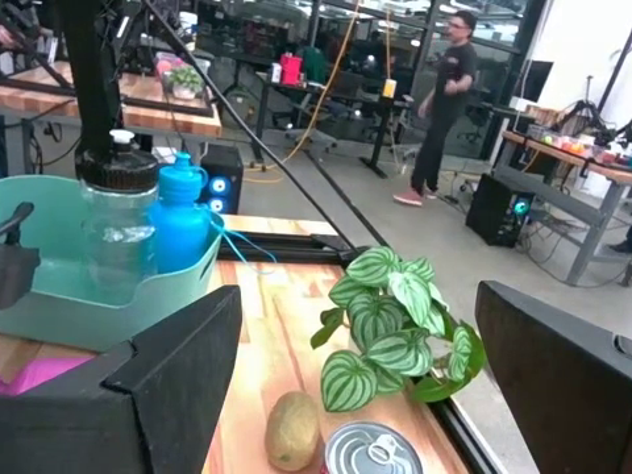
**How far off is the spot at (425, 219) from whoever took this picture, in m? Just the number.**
3.619

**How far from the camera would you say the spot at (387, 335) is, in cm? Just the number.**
42.7

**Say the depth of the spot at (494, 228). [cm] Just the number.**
334.3

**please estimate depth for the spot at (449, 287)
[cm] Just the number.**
255.5

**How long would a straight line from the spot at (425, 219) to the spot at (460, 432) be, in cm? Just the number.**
330.0

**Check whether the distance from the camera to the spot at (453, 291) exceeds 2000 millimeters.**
Yes

